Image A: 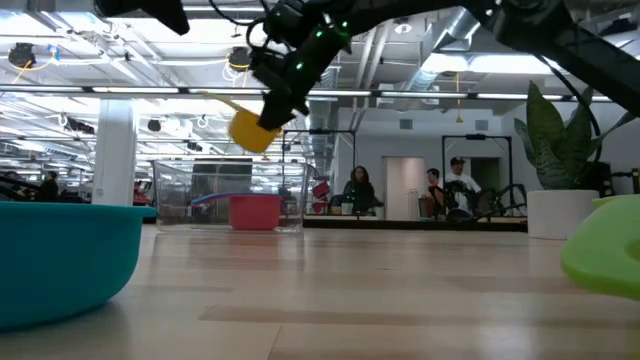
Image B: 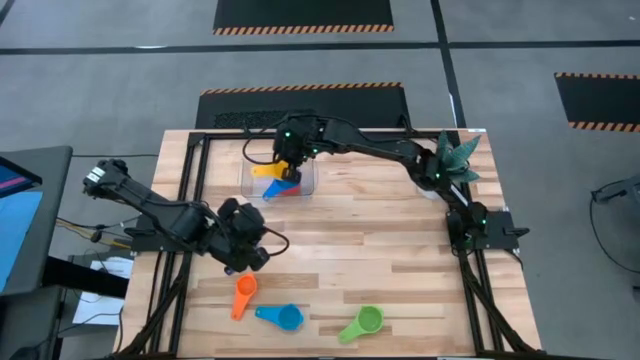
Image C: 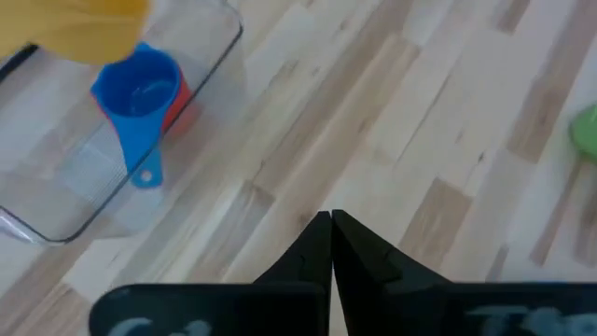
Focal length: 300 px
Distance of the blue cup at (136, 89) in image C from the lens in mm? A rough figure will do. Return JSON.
{"result_mm": 341}

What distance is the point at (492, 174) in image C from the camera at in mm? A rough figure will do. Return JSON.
{"result_mm": 335}

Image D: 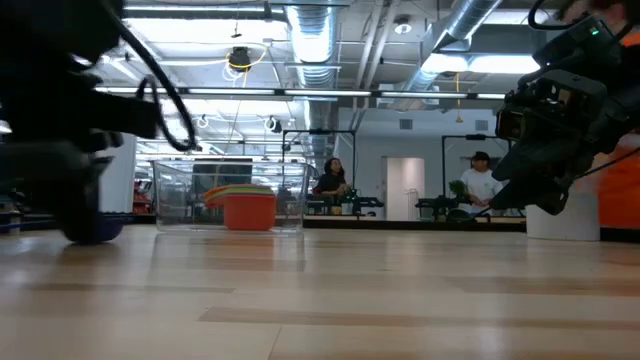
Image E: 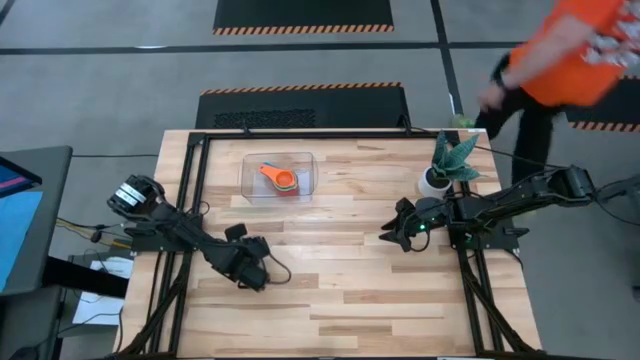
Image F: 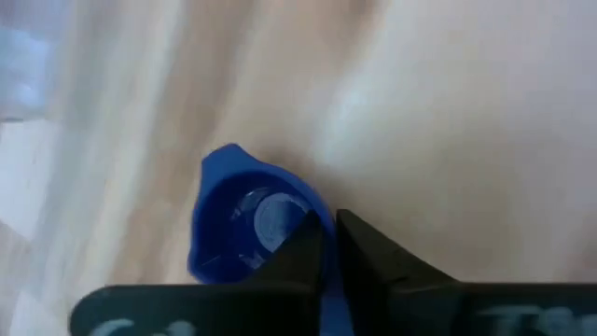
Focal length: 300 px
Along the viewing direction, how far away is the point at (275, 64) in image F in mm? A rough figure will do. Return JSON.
{"result_mm": 120}

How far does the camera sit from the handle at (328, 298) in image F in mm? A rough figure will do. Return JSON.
{"result_mm": 97}

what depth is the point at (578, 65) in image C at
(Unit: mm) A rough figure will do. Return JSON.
{"result_mm": 377}

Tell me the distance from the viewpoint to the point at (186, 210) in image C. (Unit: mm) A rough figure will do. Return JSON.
{"result_mm": 321}

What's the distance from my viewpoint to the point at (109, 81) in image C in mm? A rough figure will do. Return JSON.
{"result_mm": 307}

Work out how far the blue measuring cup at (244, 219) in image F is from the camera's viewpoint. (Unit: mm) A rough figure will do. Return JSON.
{"result_mm": 120}

